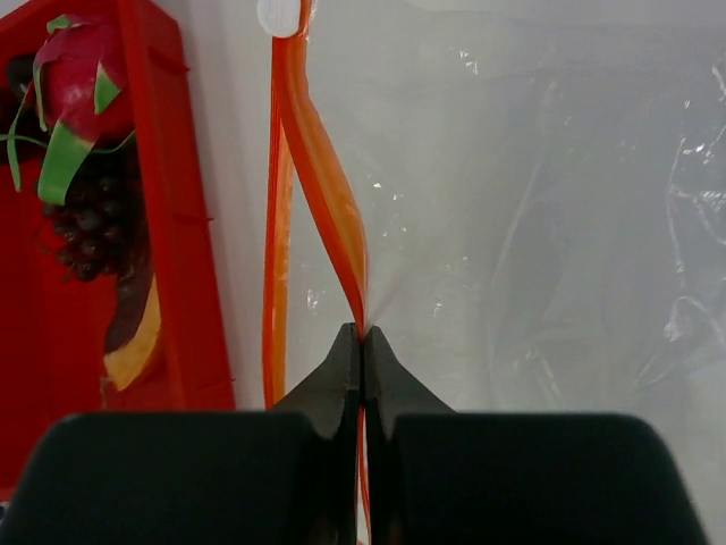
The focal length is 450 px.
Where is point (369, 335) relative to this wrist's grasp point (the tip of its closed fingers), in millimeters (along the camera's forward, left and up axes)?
(-16, -2, 2)

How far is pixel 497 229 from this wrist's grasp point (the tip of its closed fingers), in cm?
19.7

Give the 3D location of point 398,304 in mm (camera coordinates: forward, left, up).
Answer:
(340, -24, -21)

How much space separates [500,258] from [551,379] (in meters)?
0.090

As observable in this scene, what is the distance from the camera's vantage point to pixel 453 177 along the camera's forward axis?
0.326 meters

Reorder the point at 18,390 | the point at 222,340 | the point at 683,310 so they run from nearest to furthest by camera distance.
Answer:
the point at 683,310
the point at 222,340
the point at 18,390

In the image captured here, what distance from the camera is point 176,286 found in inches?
13.20

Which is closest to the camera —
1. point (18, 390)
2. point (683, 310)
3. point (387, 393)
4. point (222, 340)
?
point (387, 393)

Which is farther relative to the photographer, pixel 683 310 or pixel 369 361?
pixel 683 310

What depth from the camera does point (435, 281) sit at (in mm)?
330

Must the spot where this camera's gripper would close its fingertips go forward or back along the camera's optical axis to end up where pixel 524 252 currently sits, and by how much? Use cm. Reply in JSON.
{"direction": "forward", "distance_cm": 15.8}

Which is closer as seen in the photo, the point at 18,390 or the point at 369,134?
the point at 369,134

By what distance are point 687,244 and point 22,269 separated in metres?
0.621

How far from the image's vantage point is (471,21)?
32.2cm

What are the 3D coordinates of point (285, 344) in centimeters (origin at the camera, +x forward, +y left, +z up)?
(37.7, 7.0, -5.7)

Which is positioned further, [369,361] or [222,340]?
[222,340]

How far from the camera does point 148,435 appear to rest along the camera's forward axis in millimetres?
34

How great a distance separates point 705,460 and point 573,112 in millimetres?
235

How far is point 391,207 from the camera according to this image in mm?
342

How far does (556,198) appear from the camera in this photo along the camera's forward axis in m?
0.301

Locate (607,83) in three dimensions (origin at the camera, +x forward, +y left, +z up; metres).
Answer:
(0.289, -0.158, 0.128)

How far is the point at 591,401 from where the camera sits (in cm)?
29.1

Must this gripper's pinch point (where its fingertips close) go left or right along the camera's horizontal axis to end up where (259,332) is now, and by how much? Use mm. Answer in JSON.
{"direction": "left", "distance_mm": 93}

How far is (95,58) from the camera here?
353 mm

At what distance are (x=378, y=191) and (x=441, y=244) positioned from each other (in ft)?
0.215

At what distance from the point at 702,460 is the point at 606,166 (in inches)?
7.60

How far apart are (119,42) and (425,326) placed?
1.113 feet
